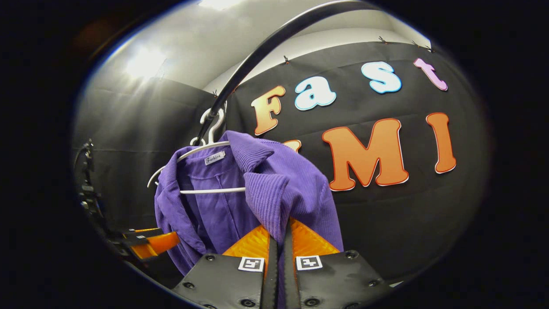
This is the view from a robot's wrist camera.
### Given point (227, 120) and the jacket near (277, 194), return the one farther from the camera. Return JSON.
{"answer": "point (227, 120)"}

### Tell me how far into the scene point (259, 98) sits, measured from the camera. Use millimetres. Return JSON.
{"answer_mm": 921}

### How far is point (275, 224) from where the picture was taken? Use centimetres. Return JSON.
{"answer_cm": 9.8}

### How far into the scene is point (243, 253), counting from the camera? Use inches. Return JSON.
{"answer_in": 2.7}

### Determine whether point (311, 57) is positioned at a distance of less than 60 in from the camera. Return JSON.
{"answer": true}

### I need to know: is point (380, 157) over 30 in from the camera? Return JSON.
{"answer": false}

